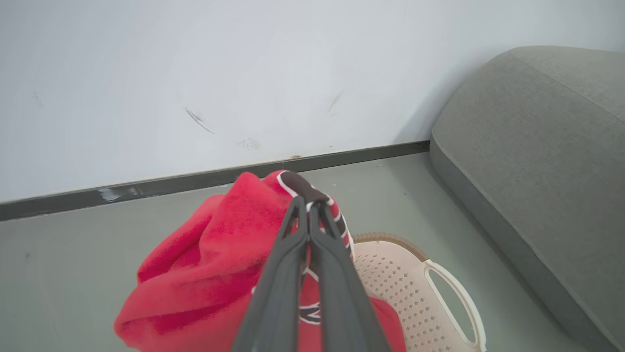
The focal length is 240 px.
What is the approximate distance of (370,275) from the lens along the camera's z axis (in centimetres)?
38.6

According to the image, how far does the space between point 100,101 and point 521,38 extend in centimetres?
79.4

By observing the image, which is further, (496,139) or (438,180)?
(438,180)

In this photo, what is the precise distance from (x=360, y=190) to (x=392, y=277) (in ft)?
0.828

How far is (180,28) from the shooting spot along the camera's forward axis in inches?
12.05

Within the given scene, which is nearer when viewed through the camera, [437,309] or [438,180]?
[437,309]

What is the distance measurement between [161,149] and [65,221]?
0.239 meters

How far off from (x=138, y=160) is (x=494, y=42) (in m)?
0.738

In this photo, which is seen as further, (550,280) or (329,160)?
(329,160)

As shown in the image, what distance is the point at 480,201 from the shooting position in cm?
48.7

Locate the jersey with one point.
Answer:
[205,274]

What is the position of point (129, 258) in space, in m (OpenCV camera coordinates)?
(-0.320, 0.157, 0.412)

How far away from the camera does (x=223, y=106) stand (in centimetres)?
41.2

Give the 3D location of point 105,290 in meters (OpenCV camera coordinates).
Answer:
(-0.335, 0.195, 0.374)

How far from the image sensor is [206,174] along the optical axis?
0.513m

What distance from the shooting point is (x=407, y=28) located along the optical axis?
0.404m

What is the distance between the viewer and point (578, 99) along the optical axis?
0.328m

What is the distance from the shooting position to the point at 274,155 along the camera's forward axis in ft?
1.769
